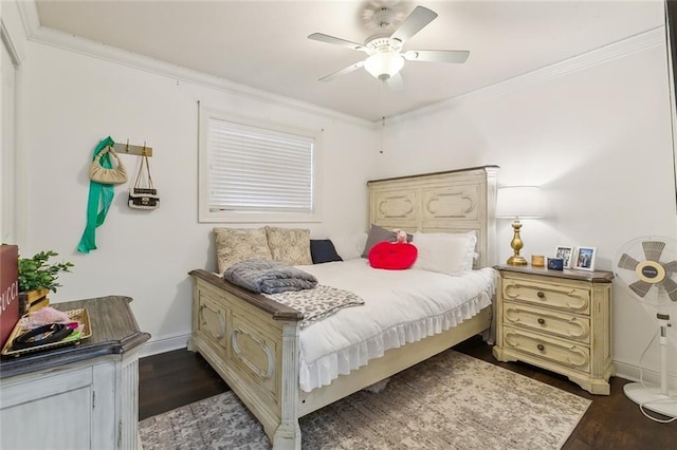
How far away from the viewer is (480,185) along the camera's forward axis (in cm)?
312

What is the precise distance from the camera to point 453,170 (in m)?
3.36

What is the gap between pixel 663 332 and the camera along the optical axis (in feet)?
6.77

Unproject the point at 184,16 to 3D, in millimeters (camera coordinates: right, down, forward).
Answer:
(-1036, -1406, 2096)

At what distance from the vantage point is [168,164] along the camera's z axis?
2.78 m

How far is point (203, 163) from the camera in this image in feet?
9.70

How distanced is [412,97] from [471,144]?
0.83 metres

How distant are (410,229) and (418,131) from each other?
49.0 inches

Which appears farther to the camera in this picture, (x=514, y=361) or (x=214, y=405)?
(x=514, y=361)

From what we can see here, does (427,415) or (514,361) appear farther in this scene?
(514,361)

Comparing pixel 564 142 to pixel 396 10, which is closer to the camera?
pixel 396 10

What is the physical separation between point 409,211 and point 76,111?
3.26 m

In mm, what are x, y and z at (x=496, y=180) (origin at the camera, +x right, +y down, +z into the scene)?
(1594, -453, 3139)

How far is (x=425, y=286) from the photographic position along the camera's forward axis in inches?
89.4

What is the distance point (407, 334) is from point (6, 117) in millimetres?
2848

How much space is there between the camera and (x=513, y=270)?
102 inches

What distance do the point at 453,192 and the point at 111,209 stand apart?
3.19 m

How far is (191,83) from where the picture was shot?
2.89 meters

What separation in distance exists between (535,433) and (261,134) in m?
3.30

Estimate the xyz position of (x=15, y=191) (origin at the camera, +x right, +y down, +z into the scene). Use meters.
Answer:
(-2.11, -0.22, 2.04)

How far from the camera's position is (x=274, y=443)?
4.92ft
